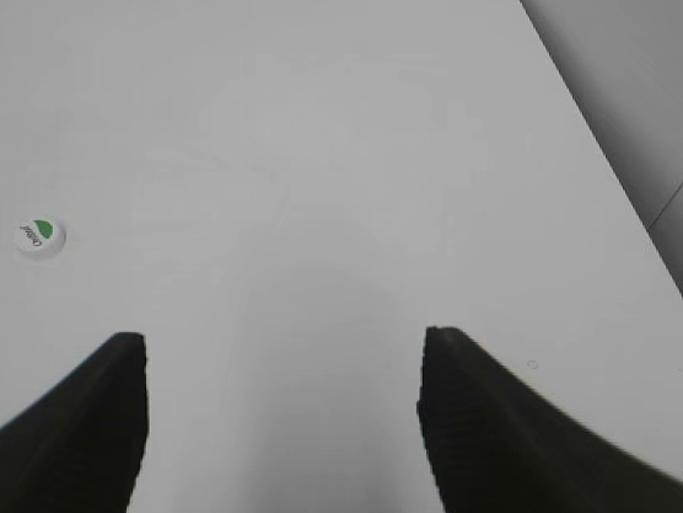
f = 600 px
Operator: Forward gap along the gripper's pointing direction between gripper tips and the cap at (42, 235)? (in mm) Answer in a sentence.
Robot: The remaining forward travel before the fingers are even with the cap at (42, 235) is 280 millimeters.
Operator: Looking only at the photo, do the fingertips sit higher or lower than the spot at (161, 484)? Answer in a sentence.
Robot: The fingertips are higher in the photo.
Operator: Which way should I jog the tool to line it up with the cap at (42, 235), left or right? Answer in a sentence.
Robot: Relative to the end effector, the cap at (42, 235) falls on the left.
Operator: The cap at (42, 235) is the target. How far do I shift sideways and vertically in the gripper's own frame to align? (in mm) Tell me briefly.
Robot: Shift 160 millimeters left and 88 millimeters down.
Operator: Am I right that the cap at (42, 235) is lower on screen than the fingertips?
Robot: No.
